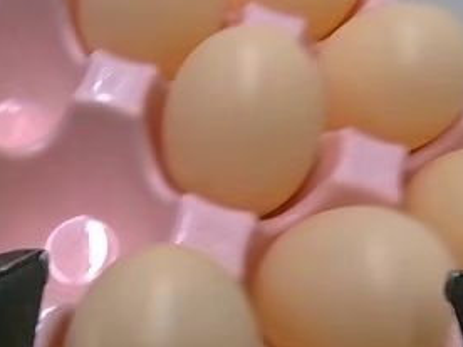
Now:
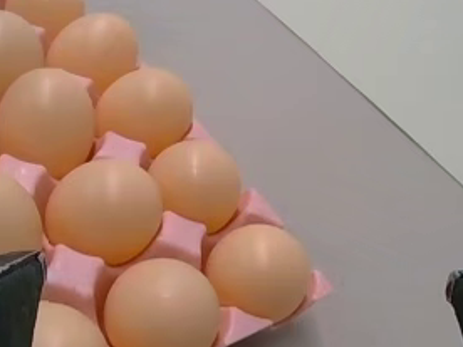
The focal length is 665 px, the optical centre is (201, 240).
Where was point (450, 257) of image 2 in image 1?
out of view
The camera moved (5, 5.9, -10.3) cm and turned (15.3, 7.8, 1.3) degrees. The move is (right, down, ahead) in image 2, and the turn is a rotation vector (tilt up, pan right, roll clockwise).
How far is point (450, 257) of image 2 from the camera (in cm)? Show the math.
In image 1: out of view, so can't triangulate
Estimated depth ≈ 32.2 cm
